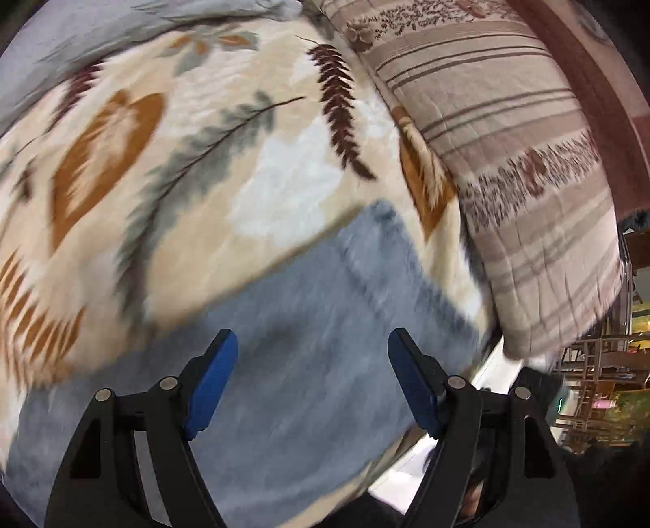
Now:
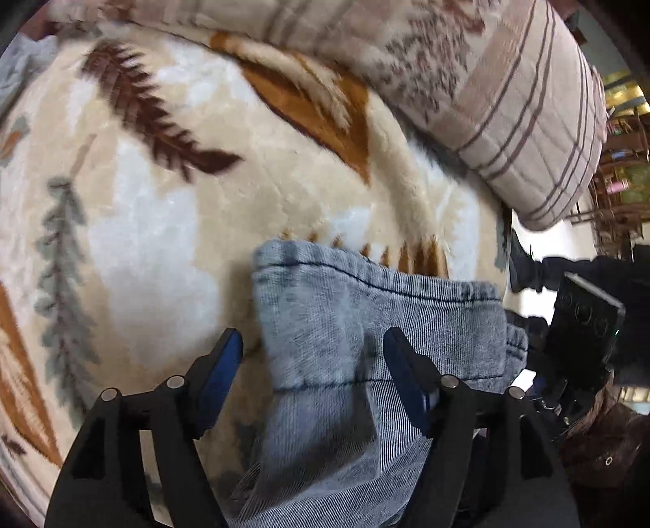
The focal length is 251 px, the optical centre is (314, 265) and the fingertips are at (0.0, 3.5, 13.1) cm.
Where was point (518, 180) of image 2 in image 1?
[514, 299]
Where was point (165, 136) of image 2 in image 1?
[344, 139]
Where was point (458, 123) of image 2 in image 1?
[493, 243]
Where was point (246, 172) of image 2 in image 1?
[374, 188]
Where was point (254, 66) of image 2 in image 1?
[407, 141]
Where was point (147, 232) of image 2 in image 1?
[304, 169]
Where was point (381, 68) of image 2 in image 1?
[469, 186]
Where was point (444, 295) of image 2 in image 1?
[445, 311]
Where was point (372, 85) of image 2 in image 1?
[459, 194]
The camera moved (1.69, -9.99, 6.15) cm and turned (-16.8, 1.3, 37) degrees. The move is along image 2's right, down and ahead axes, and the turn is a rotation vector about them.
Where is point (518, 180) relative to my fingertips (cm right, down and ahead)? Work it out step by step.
Same point in image 1: (514, 299)
Lens distortion: too large to triangulate
Depth by eye: about 15.8 cm
Right of the camera: about 18.1 cm
Down from the camera: about -7.6 cm
Offset = (right, down, depth) - fingertips = (18.1, -7.6, 15.8) - (0.0, 3.5, 13.1) = (18.1, -11.1, 2.7) cm
Is that point where the fingertips would close? no
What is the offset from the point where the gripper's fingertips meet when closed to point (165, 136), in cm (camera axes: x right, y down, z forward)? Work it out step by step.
Same point in image 1: (344, 139)
Lens distortion: too large to triangulate
Depth by eye: about 12.9 cm
Right of the camera: about -9.9 cm
Down from the camera: about -8.5 cm
Offset = (right, down, depth) - fingertips = (-9.9, -8.5, 12.9) - (0.0, 3.5, 13.1) = (-9.9, -12.0, -0.2) cm
Is that point where the fingertips would close? no
